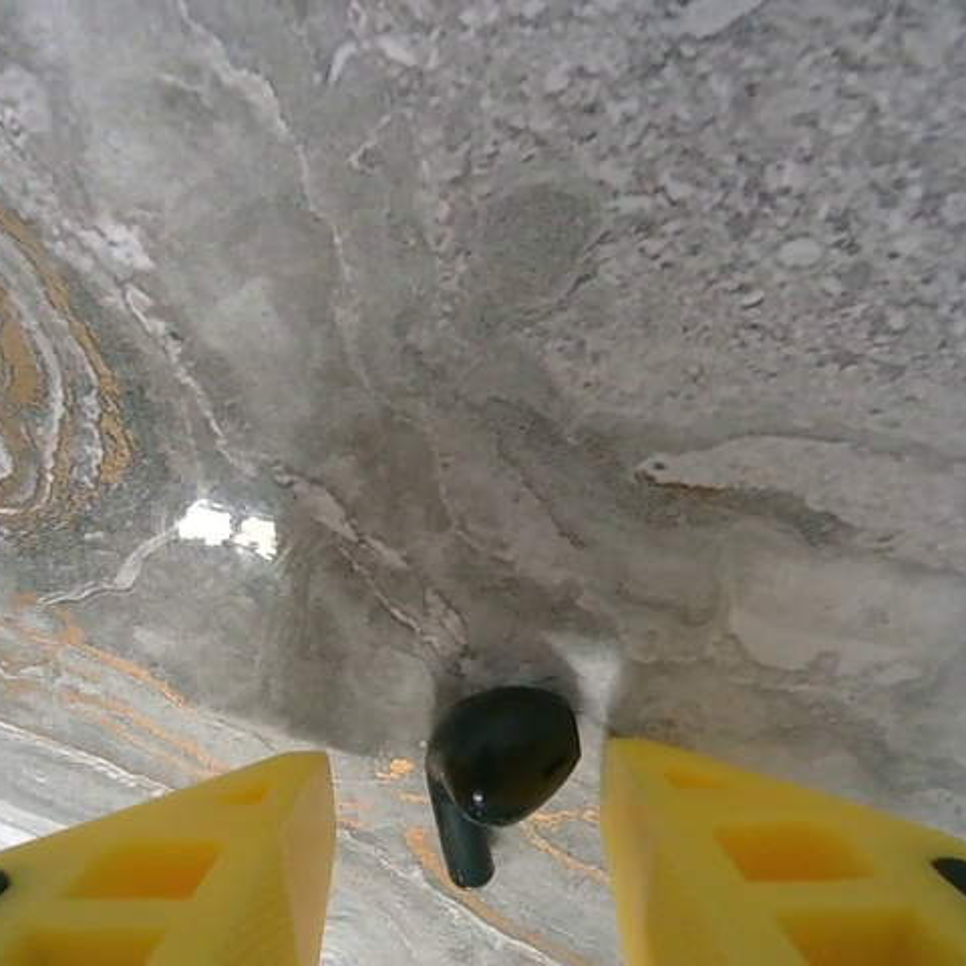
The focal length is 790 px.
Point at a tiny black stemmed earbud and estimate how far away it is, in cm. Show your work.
Location: (506, 745)
Edge pixels: (434, 733), (533, 809)
Size in the image = √((533 − 434)² + (809 − 733)²) = 125 px
Physical size ≈ 1.4 cm
Distance from the camera = focal length × physical size ÷ size in the image = 790 × 1.4 ÷ 125 = 8.8 cm
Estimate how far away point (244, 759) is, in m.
0.104
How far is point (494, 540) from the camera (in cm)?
8.4
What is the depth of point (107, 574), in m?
0.095
